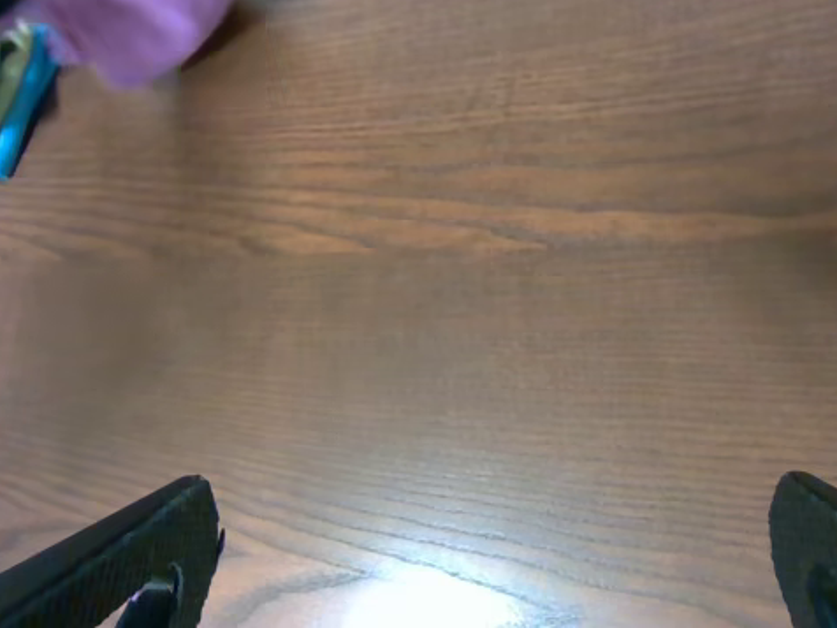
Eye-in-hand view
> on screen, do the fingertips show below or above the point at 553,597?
above
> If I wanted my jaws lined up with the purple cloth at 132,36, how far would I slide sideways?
left by 9.3 inches
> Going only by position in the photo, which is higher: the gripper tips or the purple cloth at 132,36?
the purple cloth at 132,36
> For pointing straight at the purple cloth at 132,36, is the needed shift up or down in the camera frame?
up
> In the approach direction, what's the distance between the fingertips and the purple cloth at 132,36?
13.4 inches
